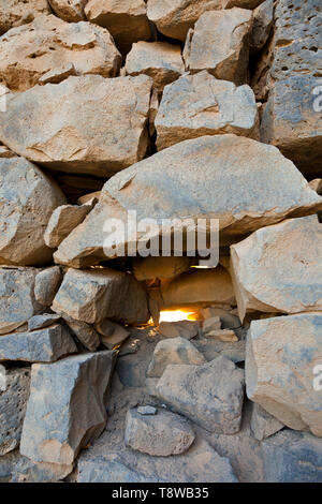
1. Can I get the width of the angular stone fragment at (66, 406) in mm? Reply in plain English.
For the angular stone fragment at (66, 406), the width is 245 mm.
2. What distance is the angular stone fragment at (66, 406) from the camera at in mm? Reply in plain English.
The angular stone fragment at (66, 406) appears at a camera distance of 943 mm.
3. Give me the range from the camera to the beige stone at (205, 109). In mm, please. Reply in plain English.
The camera's distance to the beige stone at (205, 109) comes out to 1072 mm.
